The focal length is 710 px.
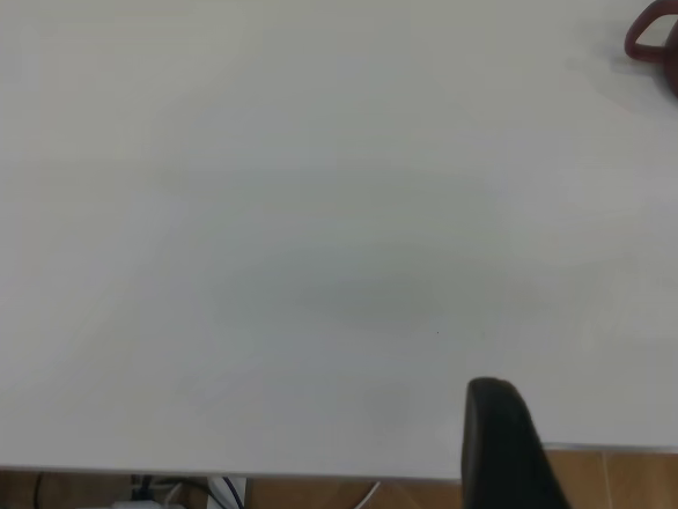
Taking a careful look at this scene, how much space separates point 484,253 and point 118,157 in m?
0.282

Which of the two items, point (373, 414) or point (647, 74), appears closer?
point (373, 414)

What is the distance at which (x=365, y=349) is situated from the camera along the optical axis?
475 mm

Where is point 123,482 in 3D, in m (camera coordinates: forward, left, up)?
(1.392, 0.421, -0.447)

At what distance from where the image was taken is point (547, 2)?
612 mm

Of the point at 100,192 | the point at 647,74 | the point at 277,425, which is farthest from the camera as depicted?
the point at 647,74

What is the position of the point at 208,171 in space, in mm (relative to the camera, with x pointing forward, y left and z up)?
(537, 98, 62)

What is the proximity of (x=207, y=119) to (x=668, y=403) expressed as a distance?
0.387 metres

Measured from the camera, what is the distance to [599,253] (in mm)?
506

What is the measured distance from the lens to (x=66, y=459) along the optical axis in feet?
1.463

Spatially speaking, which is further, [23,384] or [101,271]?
[101,271]

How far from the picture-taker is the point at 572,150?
545 millimetres

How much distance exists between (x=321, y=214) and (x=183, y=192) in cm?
10.4

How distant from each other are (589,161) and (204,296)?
30.5 cm

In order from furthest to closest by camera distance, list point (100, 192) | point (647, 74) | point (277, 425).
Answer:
point (647, 74), point (100, 192), point (277, 425)

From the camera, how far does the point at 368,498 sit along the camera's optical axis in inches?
54.07

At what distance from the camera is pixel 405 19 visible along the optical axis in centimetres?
60.3

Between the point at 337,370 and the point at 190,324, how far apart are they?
0.105m

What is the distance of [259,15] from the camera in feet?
1.984

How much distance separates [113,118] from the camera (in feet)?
1.831

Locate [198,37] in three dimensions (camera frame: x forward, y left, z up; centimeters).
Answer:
(59.4, 11.6, 18.0)

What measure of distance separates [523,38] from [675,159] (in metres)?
0.156

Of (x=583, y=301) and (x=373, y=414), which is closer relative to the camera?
(x=373, y=414)
